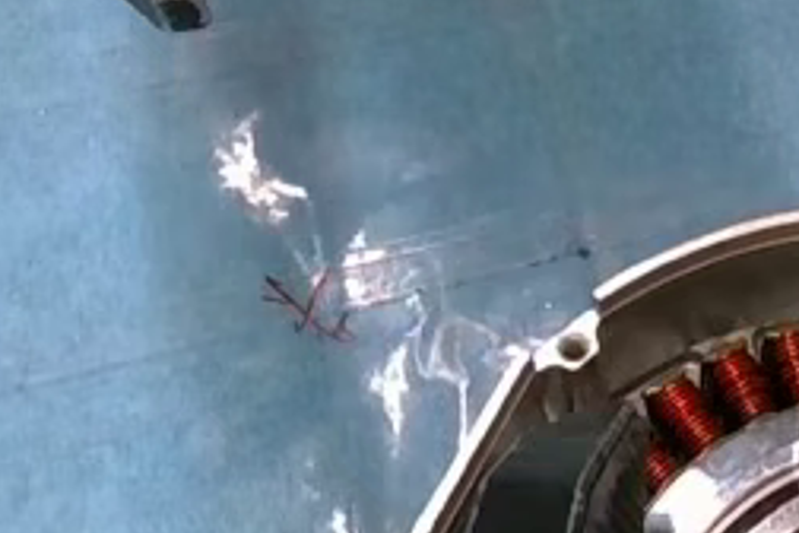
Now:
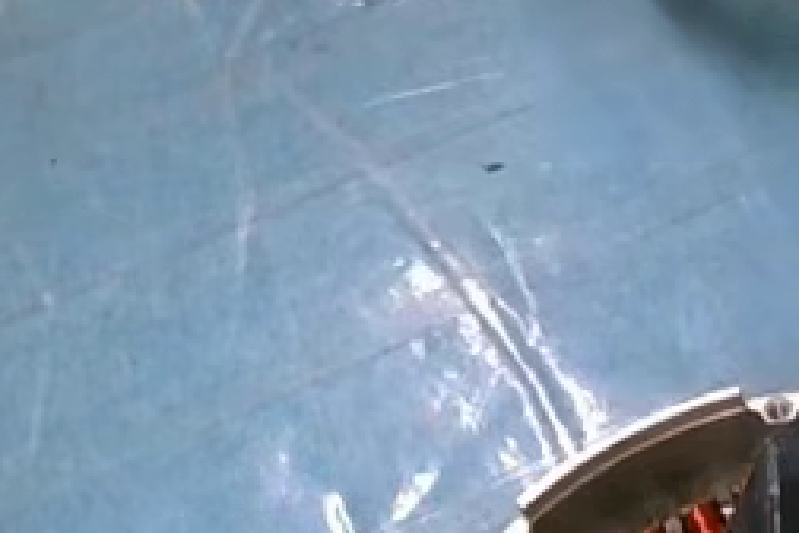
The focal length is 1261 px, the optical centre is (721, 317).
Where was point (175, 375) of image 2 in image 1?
[125, 12]
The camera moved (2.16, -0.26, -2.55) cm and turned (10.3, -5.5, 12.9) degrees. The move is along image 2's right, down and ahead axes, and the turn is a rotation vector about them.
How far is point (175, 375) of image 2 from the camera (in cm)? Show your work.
In image 1: (125, 12)
Lens distortion: small
With the camera's turn undone = (125, 12) rotated by (-10.3, 5.5, -12.9) degrees = (250, 368)
Parallax in x = 250 − 175 = 75 px
Pixels from centre = 250 − 721 = -471 px
Depth = (focal length × move right − pixels from centre × move ahead) / parallax = (1261 × 2.16 − (-471) × (-2.55)) / 75 = (2723.76 − 1201.05) / 75 = 1522.71 / 75 = 20.3 cm
